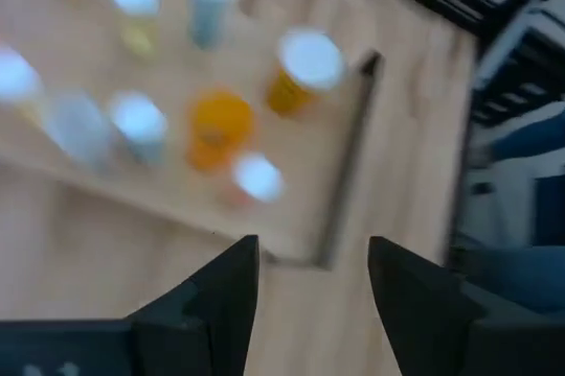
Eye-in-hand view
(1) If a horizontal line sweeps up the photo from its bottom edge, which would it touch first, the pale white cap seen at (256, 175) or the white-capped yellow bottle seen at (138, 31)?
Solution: the pale white cap
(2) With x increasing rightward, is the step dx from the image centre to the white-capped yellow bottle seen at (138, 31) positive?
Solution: no
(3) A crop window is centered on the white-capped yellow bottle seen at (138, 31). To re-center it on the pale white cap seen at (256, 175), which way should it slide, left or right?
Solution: right
